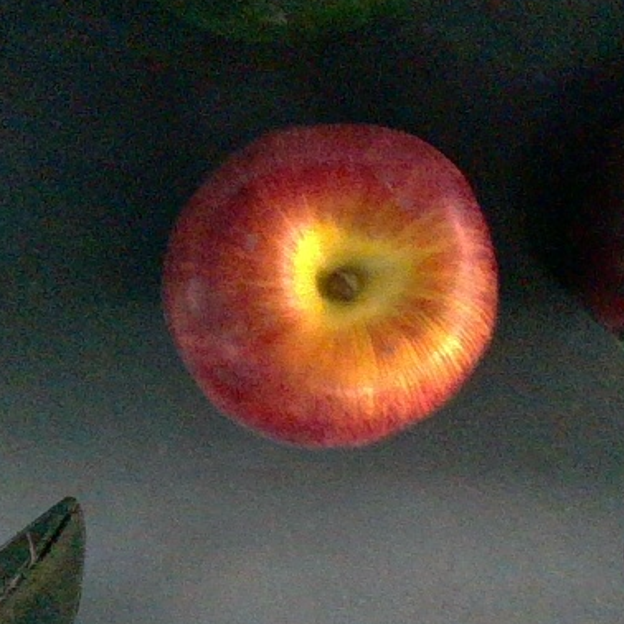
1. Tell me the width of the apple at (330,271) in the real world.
7.2 cm
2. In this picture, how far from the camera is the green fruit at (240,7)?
It's about 16.5 cm away.
